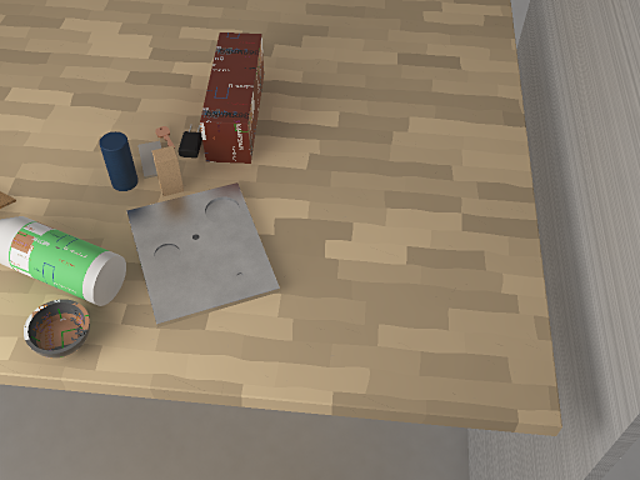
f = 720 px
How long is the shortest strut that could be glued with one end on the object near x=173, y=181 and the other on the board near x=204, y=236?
1.5 cm
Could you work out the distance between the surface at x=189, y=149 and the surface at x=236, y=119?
9.7 cm
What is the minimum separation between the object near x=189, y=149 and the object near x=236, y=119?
1.1 cm
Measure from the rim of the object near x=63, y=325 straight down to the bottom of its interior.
2.3 cm
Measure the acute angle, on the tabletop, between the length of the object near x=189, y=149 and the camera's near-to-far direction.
4 degrees
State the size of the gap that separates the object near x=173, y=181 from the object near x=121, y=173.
3.1 cm
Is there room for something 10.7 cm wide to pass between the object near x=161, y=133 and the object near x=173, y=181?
nope
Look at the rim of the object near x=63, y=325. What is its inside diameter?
6.5 cm
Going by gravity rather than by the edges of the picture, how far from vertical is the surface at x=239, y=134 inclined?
0 degrees
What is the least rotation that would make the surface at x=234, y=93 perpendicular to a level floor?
90 degrees
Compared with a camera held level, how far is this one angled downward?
52 degrees
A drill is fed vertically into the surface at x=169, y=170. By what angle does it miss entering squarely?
90 degrees
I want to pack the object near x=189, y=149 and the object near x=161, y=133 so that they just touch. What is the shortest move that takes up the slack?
1.0 cm
